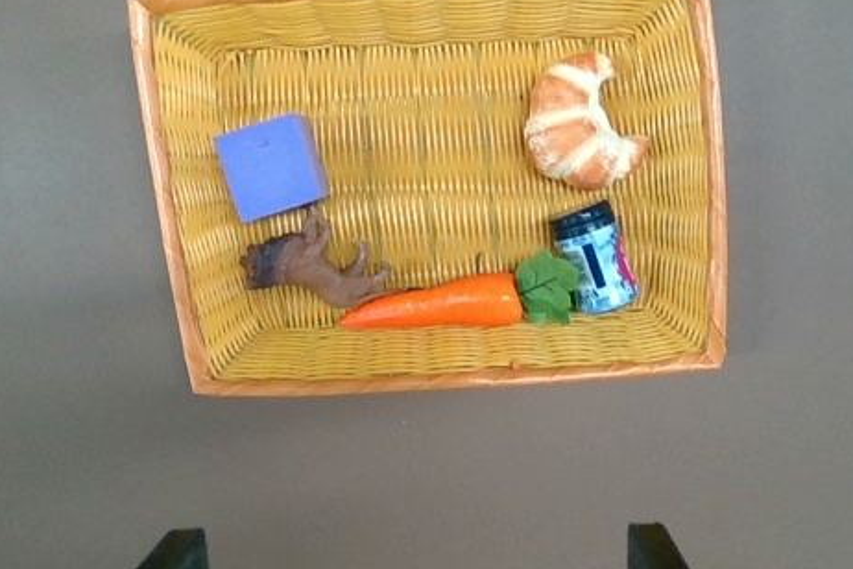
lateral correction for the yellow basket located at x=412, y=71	Left.
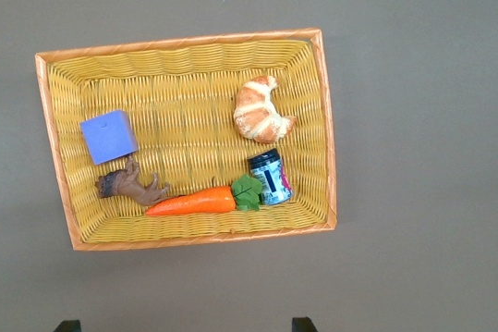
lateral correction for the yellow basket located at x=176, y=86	Left.
